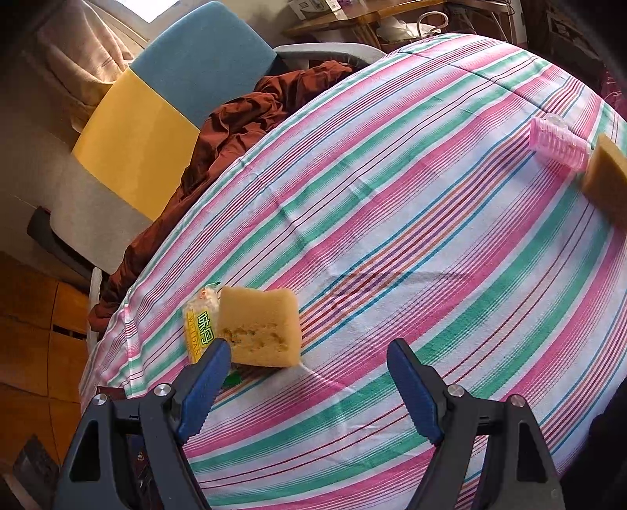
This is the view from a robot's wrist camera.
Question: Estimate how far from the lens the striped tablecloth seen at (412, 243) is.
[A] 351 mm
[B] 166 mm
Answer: B

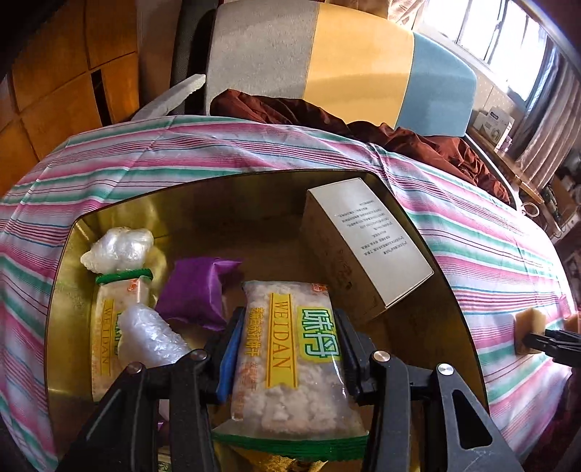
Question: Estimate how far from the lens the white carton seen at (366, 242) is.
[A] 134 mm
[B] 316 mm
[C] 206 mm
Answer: A

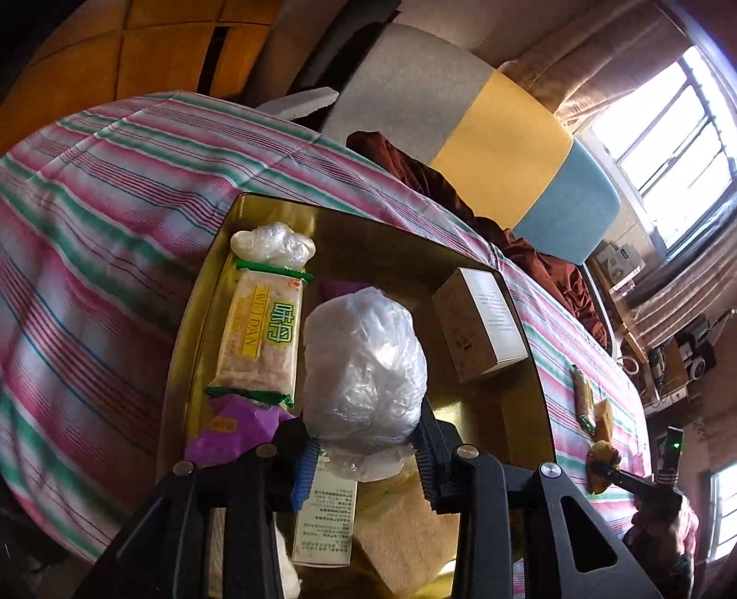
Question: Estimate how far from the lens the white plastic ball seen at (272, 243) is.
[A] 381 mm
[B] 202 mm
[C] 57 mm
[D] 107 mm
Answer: B

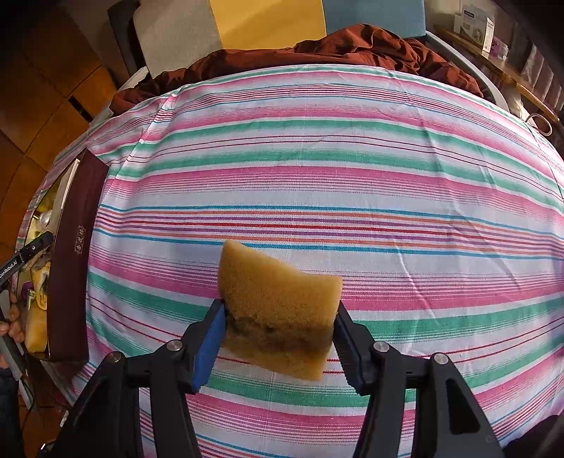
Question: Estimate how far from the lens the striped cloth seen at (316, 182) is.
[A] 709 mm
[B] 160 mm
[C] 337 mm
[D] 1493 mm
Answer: B

